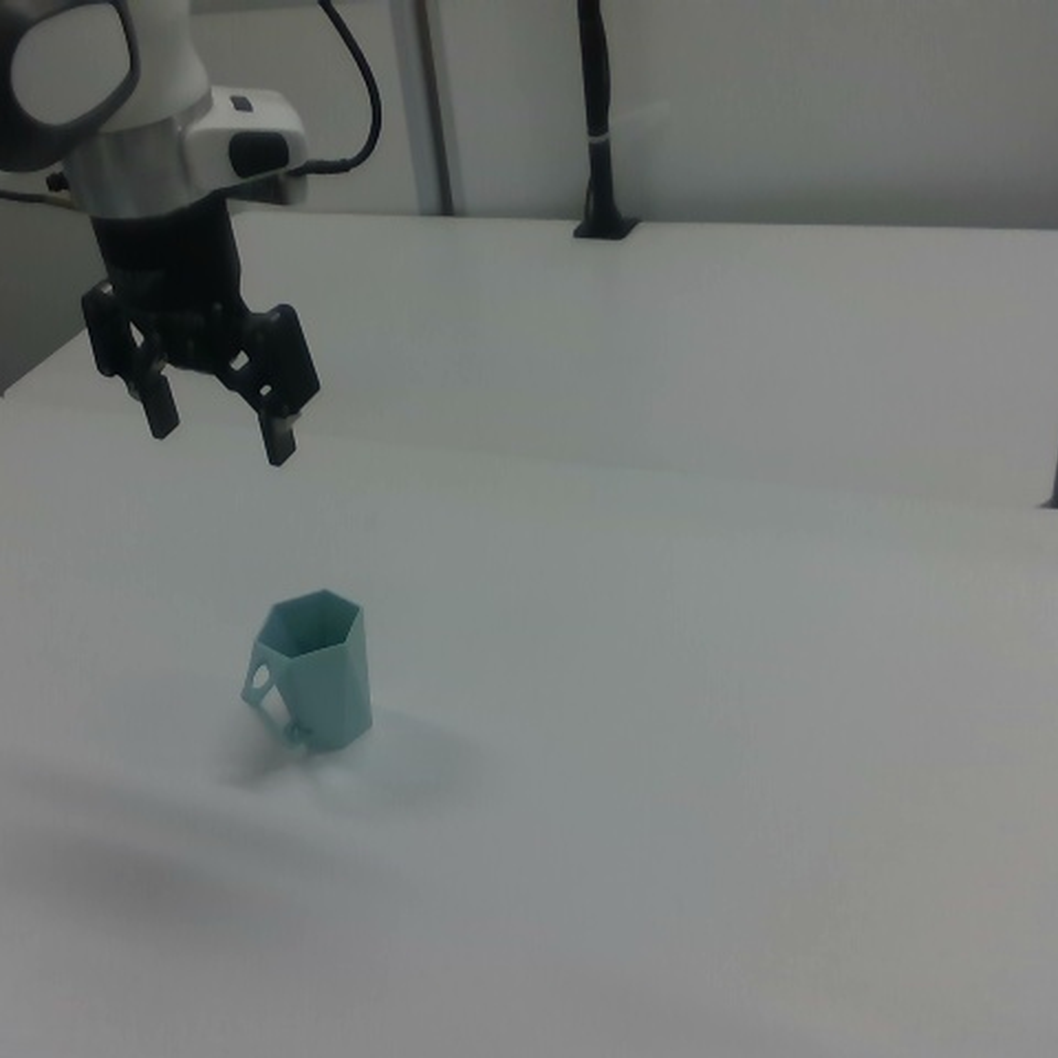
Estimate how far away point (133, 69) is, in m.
0.632
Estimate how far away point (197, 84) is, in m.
0.688
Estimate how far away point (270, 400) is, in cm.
77.9
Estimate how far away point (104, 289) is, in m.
0.803
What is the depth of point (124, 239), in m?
0.717
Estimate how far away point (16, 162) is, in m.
0.607
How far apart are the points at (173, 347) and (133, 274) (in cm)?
6.8
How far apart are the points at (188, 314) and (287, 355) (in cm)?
6.4
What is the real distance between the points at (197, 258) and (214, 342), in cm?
5.7
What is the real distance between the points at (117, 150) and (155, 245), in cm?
5.7
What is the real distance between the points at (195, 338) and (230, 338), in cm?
2.0
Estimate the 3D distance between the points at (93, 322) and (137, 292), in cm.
8.7
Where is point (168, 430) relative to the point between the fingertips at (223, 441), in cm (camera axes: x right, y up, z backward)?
-3.8, 0.8, -1.9
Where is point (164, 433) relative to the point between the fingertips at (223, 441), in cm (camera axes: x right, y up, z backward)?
-4.0, 0.7, -1.5
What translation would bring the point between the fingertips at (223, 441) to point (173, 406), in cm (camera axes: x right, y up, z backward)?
-3.5, 2.4, -1.8
